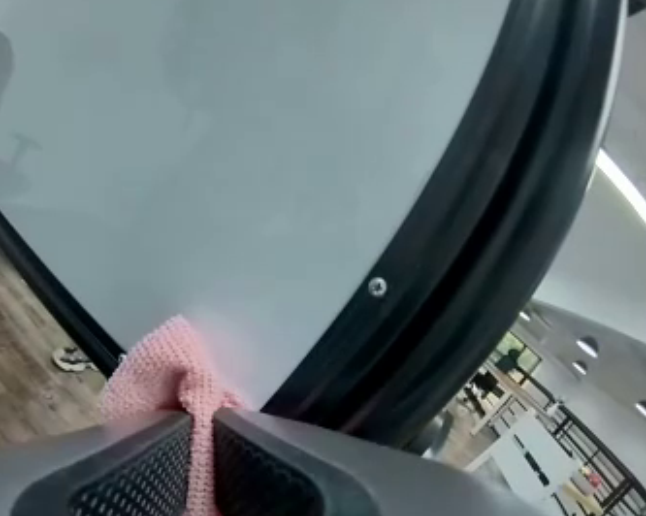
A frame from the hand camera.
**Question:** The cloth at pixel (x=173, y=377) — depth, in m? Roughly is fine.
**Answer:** 0.10 m from the camera.

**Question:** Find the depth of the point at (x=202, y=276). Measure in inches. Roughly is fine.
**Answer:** Around 4 in.

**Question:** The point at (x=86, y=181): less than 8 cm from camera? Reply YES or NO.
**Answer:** NO

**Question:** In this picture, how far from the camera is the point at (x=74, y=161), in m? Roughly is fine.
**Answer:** The point at (x=74, y=161) sits about 0.10 m away.

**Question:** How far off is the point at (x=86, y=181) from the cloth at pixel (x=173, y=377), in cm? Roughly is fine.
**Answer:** About 10 cm, straight-line.

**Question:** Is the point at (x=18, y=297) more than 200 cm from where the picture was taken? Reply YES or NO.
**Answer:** NO

